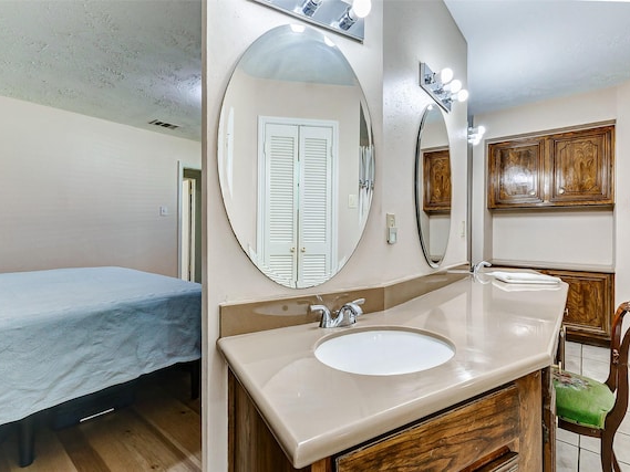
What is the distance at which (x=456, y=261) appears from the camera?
2117 mm

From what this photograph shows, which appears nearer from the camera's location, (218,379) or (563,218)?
(218,379)

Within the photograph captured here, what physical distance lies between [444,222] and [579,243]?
2471mm

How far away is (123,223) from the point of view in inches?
140

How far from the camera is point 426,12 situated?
1.63m

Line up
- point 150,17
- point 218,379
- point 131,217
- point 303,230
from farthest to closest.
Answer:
point 131,217
point 150,17
point 303,230
point 218,379

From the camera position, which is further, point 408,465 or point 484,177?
point 484,177

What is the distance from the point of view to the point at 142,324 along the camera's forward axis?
1.72 meters

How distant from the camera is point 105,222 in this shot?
135 inches

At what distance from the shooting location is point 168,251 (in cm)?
389

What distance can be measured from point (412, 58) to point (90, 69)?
7.54 feet

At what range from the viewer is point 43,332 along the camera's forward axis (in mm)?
1432

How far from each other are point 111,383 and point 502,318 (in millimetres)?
1788

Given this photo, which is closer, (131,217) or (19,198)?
(19,198)

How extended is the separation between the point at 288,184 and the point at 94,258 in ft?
10.5

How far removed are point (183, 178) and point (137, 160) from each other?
55 cm

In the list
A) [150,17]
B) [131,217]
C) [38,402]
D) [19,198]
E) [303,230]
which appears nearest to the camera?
[303,230]

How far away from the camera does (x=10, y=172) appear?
2899 mm

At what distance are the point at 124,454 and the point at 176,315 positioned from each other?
69 centimetres

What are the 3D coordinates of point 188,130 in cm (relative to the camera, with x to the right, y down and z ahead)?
(-145, -121, 368)

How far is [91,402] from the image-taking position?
71.0 inches

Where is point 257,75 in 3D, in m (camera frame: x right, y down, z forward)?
(-0.18, -0.52, 1.02)

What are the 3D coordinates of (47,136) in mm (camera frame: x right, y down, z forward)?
(-2553, -952, 3094)
